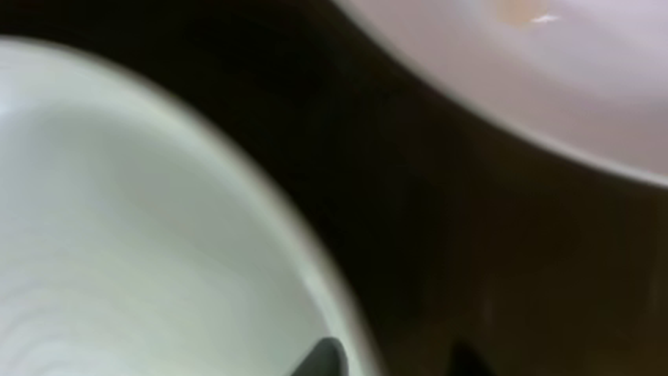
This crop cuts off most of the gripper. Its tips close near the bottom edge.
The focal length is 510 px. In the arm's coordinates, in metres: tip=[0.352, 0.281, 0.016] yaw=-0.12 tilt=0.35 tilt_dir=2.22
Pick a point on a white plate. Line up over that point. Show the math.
White plate: at (115, 276)
Where the gripper would land: (416, 310)
Gap right in the picture ~ -0.077 m
Gap up in the picture ~ 0.004 m
Picture right, in the arm's axes = (cos(yaw), sin(yaw)) = (cos(-0.12), sin(-0.12)) = (0.993, -0.120)
Picture up, in the arm's axes = (-sin(yaw), cos(yaw)) = (0.120, 0.993)
Move = gap right * picture right + gap up * picture up = -0.077 * (0.993, -0.120) + 0.004 * (0.120, 0.993) = (-0.076, 0.013) m
Goal = tip + move = (0.352, 0.281) + (-0.076, 0.013) = (0.276, 0.294) m
Distance to move = sqrt((-0.076)**2 + 0.013**2) = 0.077 m
Lined up already (within 0.02 m)? 0.077 >= 0.02, so no
